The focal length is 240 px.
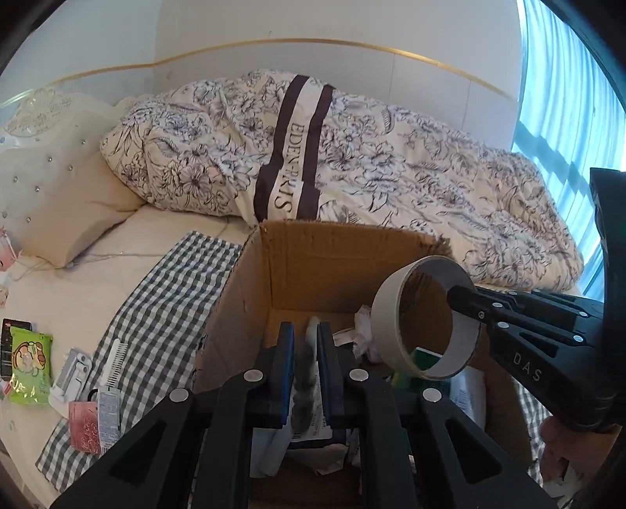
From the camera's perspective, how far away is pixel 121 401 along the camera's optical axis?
20.2 cm

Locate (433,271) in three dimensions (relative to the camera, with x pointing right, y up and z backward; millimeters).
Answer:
(95, -2, -158)

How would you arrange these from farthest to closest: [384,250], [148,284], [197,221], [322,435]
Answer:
[197,221], [148,284], [384,250], [322,435]

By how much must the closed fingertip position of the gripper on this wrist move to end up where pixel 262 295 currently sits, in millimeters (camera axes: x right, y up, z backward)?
(-49, 3, -155)

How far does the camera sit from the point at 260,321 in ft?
0.939

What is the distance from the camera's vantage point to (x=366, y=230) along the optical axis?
0.259 meters

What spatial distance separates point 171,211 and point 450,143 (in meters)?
0.827

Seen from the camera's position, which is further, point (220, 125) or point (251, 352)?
point (220, 125)

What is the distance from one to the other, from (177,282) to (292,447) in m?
0.310

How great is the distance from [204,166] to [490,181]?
749mm

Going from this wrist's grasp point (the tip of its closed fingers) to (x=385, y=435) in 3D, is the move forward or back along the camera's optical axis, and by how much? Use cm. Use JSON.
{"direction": "back", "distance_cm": 8.3}

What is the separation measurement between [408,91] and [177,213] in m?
1.093

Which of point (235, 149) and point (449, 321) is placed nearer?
point (449, 321)

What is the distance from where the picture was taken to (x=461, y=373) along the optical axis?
146 mm

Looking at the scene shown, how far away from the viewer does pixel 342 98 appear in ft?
1.990

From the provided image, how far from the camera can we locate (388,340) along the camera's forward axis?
0.133m

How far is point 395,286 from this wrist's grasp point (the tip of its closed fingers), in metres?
0.064

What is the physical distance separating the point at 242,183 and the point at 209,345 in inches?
13.87

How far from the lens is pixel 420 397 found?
2.41 inches

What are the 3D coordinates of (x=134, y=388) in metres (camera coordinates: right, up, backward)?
(-0.213, -0.151, -0.220)

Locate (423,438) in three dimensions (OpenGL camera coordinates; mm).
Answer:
(34, -48, -50)

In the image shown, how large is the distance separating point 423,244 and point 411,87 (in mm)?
1039

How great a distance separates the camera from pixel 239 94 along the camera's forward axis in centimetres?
57.3

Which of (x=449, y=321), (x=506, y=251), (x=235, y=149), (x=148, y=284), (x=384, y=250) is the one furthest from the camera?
(x=235, y=149)

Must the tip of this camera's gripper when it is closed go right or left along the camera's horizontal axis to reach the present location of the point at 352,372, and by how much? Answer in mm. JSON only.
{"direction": "right", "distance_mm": 17}

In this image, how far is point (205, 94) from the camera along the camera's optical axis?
0.558 meters

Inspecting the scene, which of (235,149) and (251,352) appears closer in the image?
(251,352)
